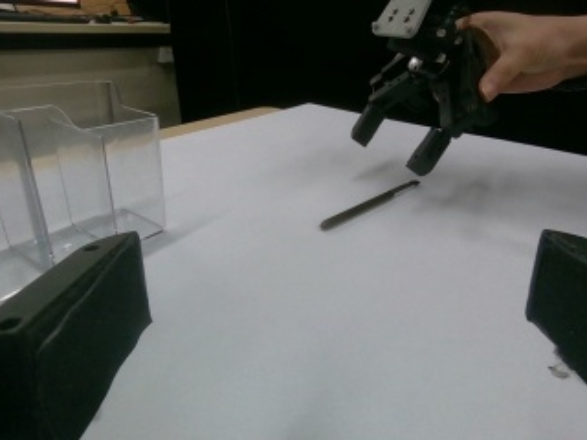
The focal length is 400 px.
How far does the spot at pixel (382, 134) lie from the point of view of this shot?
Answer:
Somewhere near 579 millimetres.
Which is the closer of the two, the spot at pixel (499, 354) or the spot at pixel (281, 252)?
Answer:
The spot at pixel (499, 354) sits closer.
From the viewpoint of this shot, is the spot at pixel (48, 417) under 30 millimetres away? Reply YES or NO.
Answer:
NO.
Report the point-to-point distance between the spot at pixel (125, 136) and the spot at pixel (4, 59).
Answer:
Approximately 1427 millimetres.
